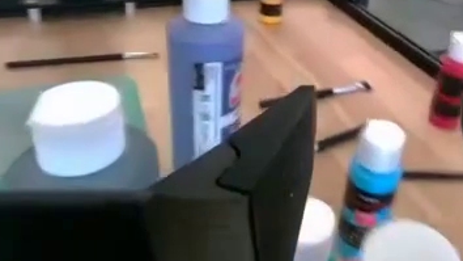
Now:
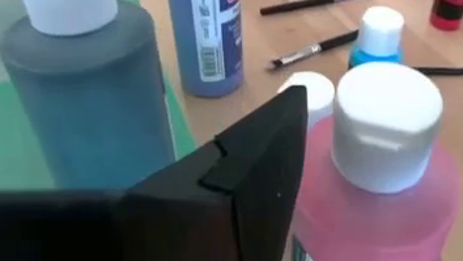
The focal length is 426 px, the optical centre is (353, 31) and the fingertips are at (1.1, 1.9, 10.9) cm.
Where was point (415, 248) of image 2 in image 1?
out of view
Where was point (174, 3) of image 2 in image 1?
[176, 104]
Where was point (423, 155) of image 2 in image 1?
out of view
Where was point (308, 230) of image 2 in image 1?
out of view
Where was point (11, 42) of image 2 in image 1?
[15, 173]
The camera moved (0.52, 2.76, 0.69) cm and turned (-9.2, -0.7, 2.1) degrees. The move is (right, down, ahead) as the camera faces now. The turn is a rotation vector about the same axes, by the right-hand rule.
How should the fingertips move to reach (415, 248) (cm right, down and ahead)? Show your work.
In image 1: out of view, so can't triangulate
Depth ≈ 10.2 cm
Right of the camera = (x - centre x) × depth / focal length = (415 - 353) × 10.2 / 426 = 1.5 cm
Down from the camera = (y - centre y) × depth / focal length = (248 - 31) × 10.2 / 426 = 5.2 cm
Offset = (right, down, depth) - fingertips = (1.5, 5.2, 10.2) - (1.1, 1.9, 10.9) = (0.4, 3.3, -0.7) cm
Is that point where the fingertips would close? no
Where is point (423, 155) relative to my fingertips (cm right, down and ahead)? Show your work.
In image 1: out of view, so can't triangulate
Depth ≈ 10.2 cm
Right of the camera = (x - centre x) × depth / focal length = (423 - 353) × 10.2 / 426 = 1.7 cm
Down from the camera = (y - centre y) × depth / focal length = (155 - 31) × 10.2 / 426 = 3.0 cm
Offset = (right, down, depth) - fingertips = (1.7, 3.0, 10.2) - (1.1, 1.9, 10.9) = (0.6, 1.1, -0.7) cm
Is that point where the fingertips would close? yes
